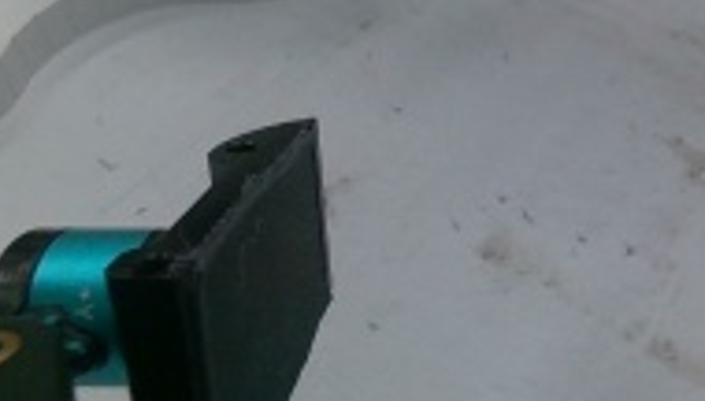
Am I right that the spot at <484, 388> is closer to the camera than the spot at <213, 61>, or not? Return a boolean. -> True
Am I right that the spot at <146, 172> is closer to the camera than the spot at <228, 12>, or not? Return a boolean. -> True
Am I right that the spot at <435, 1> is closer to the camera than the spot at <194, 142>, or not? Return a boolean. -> False
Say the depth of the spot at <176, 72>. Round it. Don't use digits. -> Twenty-six centimetres.
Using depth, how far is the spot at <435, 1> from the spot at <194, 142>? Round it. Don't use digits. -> Ten centimetres.
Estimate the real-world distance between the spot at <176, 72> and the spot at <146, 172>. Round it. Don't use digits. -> Four centimetres.
